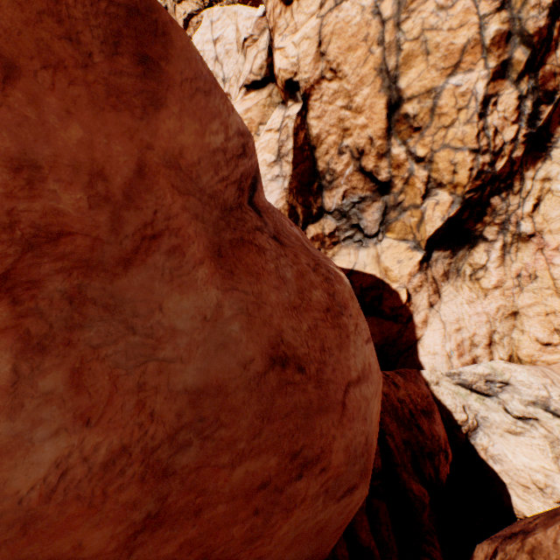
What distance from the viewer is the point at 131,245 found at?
187 cm

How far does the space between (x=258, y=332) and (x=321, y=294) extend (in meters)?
1.63

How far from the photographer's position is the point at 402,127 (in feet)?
51.3

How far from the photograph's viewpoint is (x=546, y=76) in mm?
13508

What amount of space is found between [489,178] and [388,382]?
11.8m

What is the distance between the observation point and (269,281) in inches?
122

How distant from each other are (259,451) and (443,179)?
17.3 m

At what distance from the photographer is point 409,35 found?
14.1 m

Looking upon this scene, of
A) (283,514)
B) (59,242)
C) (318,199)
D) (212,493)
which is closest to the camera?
(59,242)

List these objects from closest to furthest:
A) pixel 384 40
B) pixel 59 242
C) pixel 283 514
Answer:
pixel 59 242
pixel 283 514
pixel 384 40

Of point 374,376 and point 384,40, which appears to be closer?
point 374,376

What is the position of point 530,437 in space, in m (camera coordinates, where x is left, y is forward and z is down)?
(-10.97, 12.26, 6.91)

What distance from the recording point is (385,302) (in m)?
16.7

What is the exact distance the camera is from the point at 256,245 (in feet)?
10.5

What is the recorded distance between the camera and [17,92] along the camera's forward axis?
125 centimetres

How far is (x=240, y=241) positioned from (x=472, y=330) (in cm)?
1723

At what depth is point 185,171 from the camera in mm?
2260

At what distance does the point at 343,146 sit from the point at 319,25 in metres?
6.69

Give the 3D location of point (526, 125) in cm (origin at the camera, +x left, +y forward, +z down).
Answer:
(-1233, 1402, -773)

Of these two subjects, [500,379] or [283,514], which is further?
[500,379]

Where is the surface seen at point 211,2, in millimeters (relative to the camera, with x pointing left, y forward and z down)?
(8854, 36094, -35812)

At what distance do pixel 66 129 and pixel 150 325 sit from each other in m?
1.21

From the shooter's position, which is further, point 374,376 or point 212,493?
point 374,376
